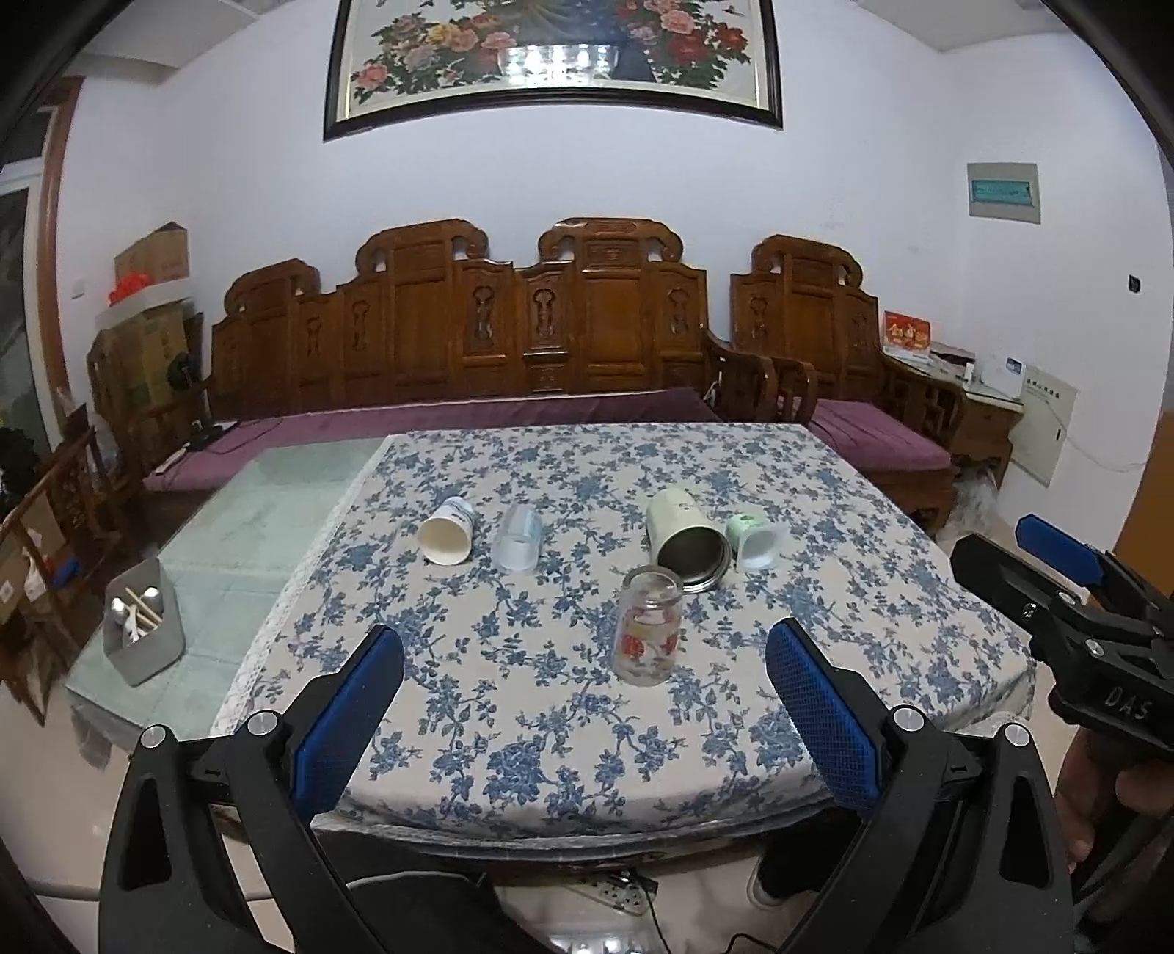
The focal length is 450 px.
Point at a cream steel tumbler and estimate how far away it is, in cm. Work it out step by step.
Position in the image: (688, 539)
Endpoints: (648, 505), (719, 578)
Size in the image = √((719 - 648)² + (578 - 505)²) = 102 px
Real size ≈ 12.9 cm
Distance from the camera = focal length · real size / size in the image = 450 · 12.9 / 102 = 56.9 cm
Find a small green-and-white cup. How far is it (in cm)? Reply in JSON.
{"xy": [753, 541], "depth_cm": 54.0}
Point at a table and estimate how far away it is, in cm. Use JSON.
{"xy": [242, 514], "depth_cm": 67.0}
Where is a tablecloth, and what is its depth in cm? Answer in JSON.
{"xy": [558, 748], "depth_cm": 34.4}
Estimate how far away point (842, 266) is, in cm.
147.1
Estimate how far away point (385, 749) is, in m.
0.328
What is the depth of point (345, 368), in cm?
151.3
